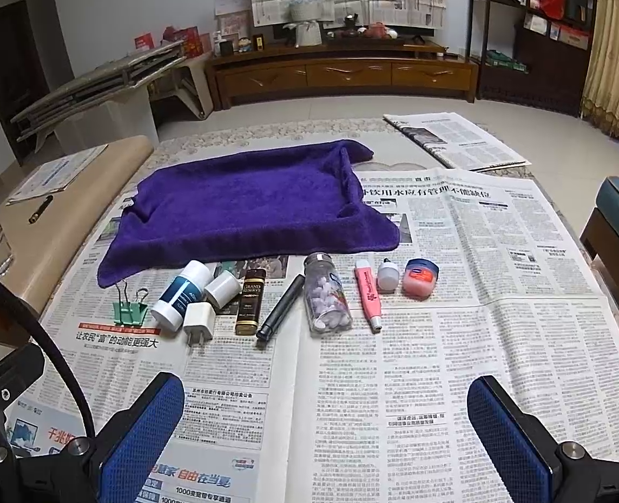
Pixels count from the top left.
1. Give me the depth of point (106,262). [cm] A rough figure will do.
The camera is 39 cm from point (106,262).
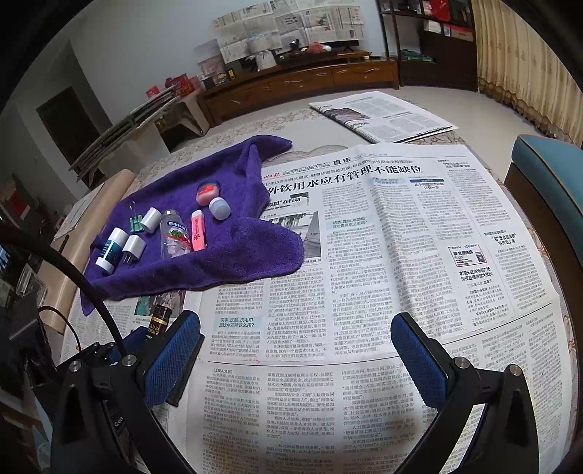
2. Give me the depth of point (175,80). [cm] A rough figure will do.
The camera is 148 cm from point (175,80).
